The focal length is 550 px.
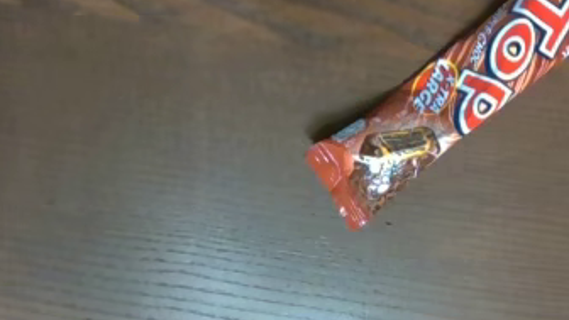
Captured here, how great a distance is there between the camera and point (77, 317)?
31.8cm

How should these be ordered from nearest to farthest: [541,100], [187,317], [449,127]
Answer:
[449,127] → [541,100] → [187,317]

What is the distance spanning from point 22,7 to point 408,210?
22.8 cm

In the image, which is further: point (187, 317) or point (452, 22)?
point (187, 317)

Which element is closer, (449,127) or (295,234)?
(449,127)

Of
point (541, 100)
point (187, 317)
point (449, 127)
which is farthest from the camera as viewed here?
point (187, 317)

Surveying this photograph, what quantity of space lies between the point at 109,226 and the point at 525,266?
23.7 centimetres

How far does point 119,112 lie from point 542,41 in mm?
225

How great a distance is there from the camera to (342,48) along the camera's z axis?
298 millimetres

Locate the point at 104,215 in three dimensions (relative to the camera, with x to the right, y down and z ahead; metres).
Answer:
(-0.096, 0.031, 0.312)

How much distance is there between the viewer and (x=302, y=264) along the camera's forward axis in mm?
311

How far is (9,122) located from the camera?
0.31 metres

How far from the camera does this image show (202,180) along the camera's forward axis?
1.011 ft

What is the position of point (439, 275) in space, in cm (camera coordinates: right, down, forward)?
(9.0, 6.7, 30.8)

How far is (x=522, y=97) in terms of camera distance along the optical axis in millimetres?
296

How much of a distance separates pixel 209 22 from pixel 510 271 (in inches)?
8.63

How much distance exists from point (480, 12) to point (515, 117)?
61 mm

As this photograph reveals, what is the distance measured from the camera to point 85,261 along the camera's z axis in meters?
0.32

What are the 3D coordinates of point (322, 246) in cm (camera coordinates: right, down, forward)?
(2.2, 4.9, 30.9)

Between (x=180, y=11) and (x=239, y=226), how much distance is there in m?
0.12

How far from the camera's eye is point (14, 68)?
307 millimetres

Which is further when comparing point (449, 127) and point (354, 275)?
point (354, 275)

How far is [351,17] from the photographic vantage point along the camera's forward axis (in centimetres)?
29.6
